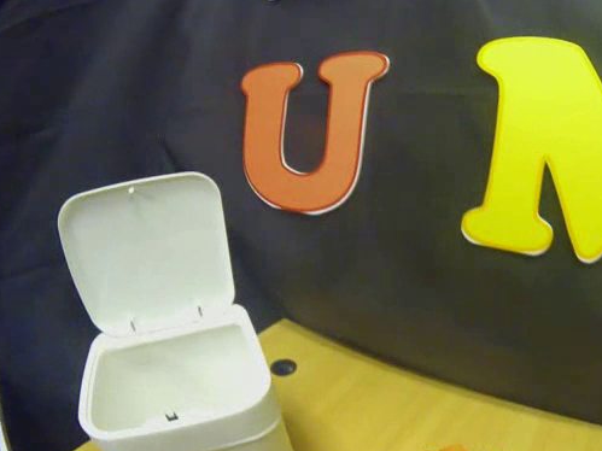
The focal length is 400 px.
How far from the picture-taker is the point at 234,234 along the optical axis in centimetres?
89.7

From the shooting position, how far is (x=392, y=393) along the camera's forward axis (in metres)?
0.63

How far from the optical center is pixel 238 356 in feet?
1.66

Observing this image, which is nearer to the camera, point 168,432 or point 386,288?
point 168,432

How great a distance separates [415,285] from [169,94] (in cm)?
88.5

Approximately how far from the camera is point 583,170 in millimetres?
345

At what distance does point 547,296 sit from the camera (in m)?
0.41

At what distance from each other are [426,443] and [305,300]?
0.39 meters

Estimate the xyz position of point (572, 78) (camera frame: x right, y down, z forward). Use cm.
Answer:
(27.4, -20.6, 33.4)

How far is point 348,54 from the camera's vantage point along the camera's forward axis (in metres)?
0.58

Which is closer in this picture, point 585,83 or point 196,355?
point 585,83

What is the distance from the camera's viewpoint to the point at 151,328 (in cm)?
47.6

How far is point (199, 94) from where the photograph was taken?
35.67 inches

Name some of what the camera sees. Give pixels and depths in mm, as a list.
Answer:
- bin (190, 423): 285 mm

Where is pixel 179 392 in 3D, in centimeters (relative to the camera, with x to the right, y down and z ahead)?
(-21.3, 26.8, 54.1)

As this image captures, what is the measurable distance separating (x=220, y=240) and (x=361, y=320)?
1.137ft

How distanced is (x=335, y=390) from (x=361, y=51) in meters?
0.67

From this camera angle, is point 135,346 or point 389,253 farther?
point 389,253
